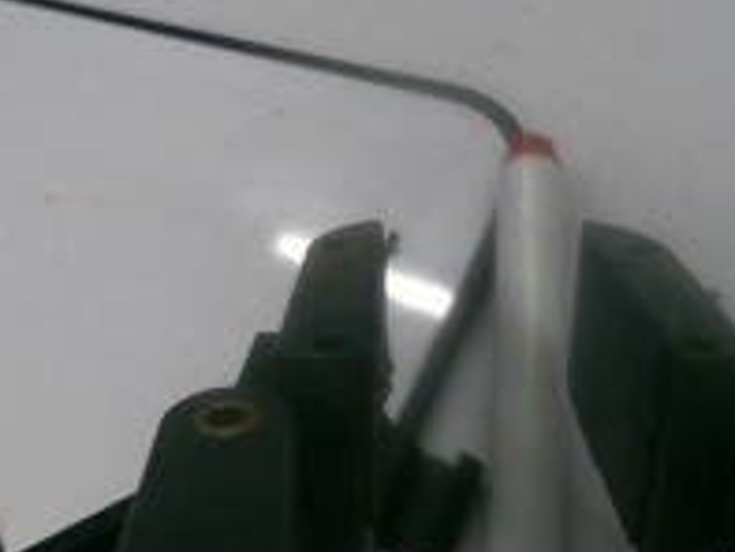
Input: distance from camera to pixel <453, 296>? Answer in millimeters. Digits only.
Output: 132
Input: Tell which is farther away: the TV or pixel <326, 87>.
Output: Not found.
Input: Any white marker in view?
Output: Yep.
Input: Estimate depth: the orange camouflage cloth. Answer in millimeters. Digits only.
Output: Can't see any orange camouflage cloth.
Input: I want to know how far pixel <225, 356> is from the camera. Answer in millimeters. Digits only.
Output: 138
